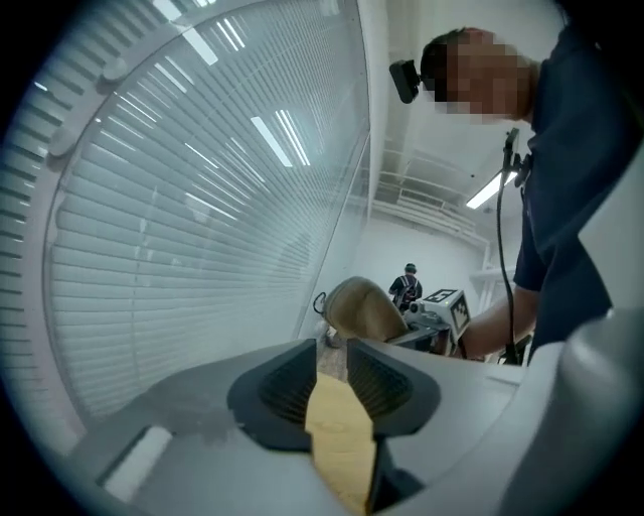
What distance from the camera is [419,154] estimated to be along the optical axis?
2.145 meters

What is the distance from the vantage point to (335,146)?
2.314 ft

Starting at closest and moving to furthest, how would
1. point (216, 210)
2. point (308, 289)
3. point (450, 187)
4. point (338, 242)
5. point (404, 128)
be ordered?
1. point (216, 210)
2. point (308, 289)
3. point (338, 242)
4. point (404, 128)
5. point (450, 187)

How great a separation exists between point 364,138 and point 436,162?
2.036 meters

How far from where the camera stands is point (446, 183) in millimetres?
2418

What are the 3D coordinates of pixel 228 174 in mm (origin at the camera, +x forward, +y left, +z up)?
(265, 205, 183)

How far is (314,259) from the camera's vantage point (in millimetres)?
951

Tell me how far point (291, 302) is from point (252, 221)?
0.547 metres

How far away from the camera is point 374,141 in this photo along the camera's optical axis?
4.695 feet

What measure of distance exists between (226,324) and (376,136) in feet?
7.201

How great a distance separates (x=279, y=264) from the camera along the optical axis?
583mm

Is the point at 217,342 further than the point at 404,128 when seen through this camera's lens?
No

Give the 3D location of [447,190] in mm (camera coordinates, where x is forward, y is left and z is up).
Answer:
(2494, -2536, 1467)

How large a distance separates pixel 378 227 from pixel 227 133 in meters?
3.549

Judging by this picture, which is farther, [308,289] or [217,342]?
[308,289]

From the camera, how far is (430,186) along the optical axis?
8.709ft

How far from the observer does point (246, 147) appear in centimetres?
27.2

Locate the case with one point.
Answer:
(360, 311)
